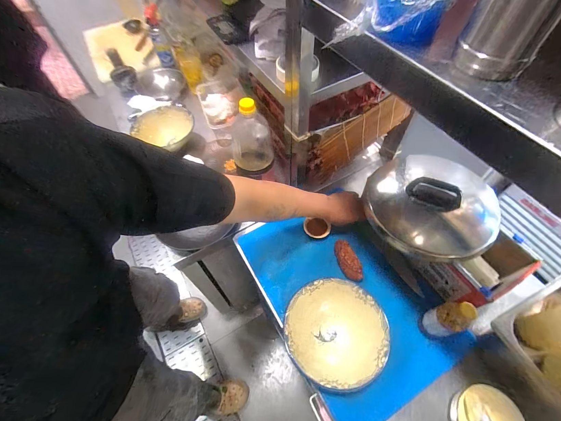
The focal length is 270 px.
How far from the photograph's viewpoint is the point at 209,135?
986mm

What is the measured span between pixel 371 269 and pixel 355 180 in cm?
29.0

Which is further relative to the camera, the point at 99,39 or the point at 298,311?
the point at 99,39

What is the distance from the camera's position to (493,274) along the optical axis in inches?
22.82

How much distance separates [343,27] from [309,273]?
20.24 inches

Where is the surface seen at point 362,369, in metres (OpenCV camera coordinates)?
(0.153, 0.297, 0.507)

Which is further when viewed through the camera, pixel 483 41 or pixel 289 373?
pixel 289 373

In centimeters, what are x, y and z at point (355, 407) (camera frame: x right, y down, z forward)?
(14.8, 39.0, 53.9)

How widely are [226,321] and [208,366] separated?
21.2cm

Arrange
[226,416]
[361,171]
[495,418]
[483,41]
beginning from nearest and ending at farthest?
[483,41] < [495,418] < [361,171] < [226,416]

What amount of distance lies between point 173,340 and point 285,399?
604 millimetres

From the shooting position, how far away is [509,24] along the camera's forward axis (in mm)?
220

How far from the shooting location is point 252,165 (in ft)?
2.275

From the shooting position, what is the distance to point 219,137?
3.194 feet

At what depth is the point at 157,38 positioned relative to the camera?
1.113 m

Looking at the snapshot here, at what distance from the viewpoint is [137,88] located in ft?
3.659

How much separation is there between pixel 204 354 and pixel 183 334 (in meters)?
0.144

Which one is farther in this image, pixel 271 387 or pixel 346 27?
pixel 271 387

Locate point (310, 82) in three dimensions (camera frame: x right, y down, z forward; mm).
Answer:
(62, -262, 557)

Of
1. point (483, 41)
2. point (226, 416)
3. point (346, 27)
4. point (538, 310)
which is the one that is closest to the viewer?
point (483, 41)

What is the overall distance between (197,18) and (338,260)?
45.99 inches

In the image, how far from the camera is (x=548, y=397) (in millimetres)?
446

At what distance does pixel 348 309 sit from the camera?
57.9 cm
